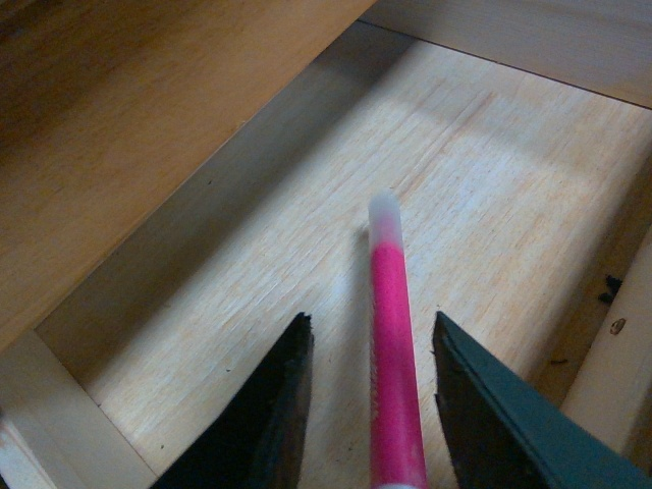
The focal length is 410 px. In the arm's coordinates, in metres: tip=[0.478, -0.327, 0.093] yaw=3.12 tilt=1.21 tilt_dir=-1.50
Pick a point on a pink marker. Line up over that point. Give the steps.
Pink marker: at (397, 442)
Where the gripper would land: (382, 379)
Offset right in the picture ~ 0.003 m
Offset up in the picture ~ -0.020 m
Picture right, in the arm's axes = (cos(yaw), sin(yaw)) = (cos(3.12), sin(3.12)) = (-1.000, 0.022)
Picture up, in the arm's axes = (-sin(yaw), cos(yaw)) = (-0.022, -1.000)
Move = offset right * picture right + offset up * picture up = 0.003 * (-1.000, 0.022) + (-0.020) * (-0.022, -1.000) = (-0.003, 0.020) m
Target = tip + move = (0.478, -0.327) + (-0.003, 0.020) = (0.475, -0.307) m
Length of the move = sqrt((-0.003)**2 + 0.020**2) = 0.02022 m
Lined up before moving (within 0.02 m)? 0.02022 >= 0.02, so no
